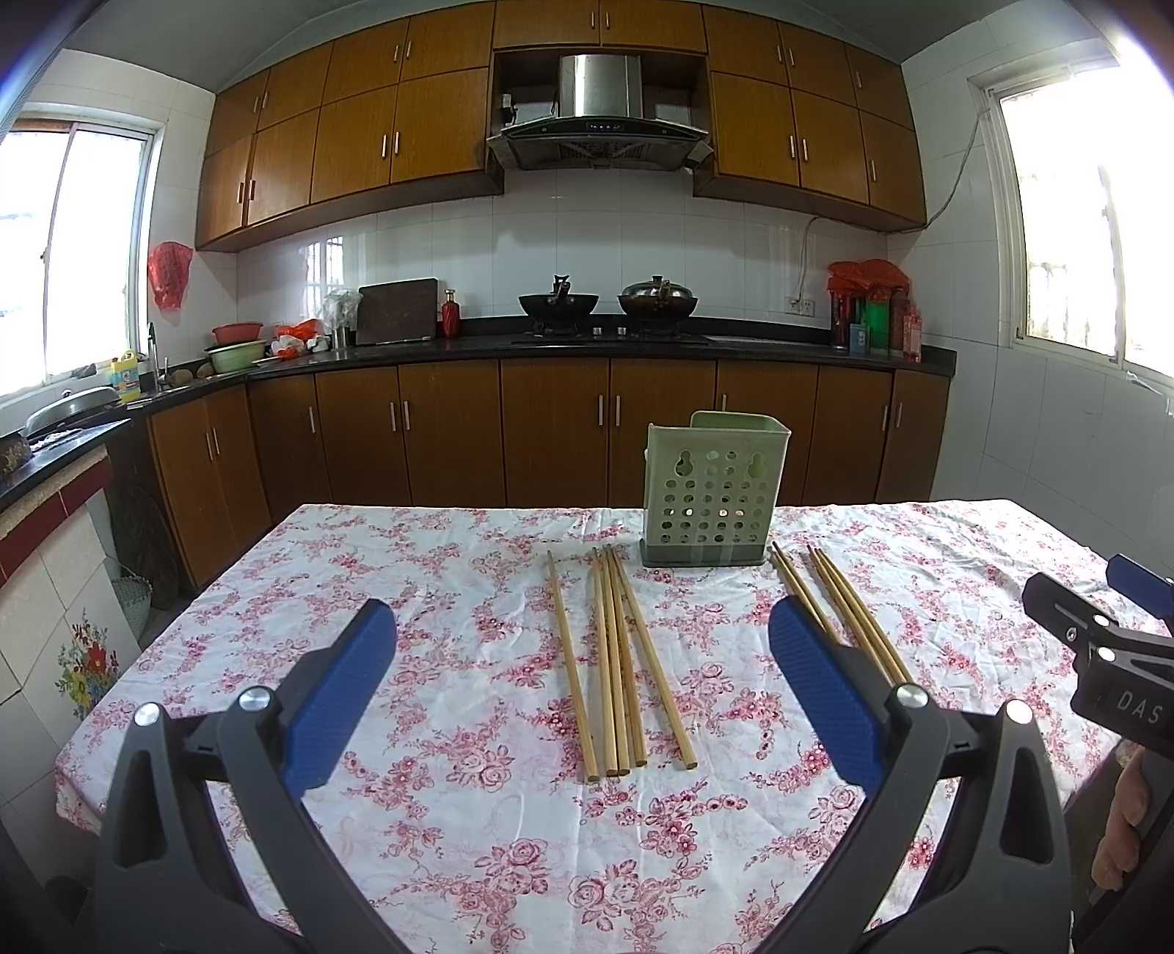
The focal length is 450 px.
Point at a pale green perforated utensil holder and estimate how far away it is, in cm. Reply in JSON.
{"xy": [710, 490], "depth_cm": 40.6}
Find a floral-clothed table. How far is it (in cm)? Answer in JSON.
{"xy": [440, 845], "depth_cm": 16.5}
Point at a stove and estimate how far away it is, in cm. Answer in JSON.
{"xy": [609, 337], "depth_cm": 157.3}
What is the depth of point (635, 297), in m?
1.627
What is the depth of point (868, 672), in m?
0.074
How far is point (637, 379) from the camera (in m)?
1.516
